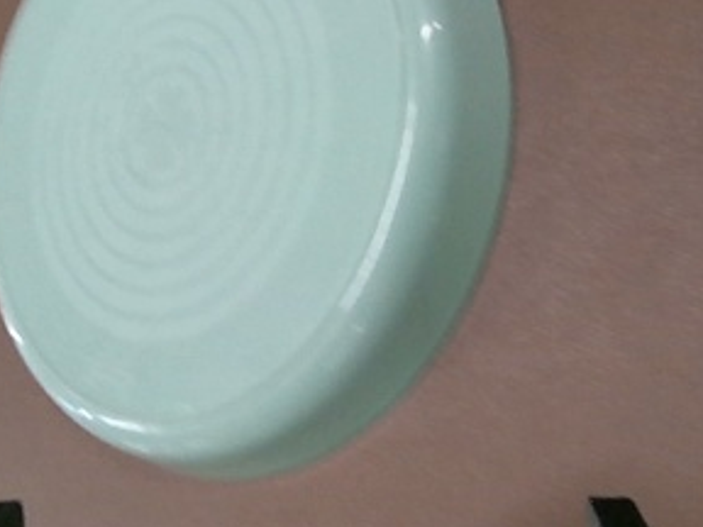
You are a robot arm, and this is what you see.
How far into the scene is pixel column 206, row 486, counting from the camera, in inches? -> 10.1
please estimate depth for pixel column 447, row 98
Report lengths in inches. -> 7.8
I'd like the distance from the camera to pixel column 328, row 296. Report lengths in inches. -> 8.3
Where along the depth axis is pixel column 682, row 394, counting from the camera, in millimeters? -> 185
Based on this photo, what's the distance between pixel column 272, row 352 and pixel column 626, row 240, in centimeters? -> 8.3
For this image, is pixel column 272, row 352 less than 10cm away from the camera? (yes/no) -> No
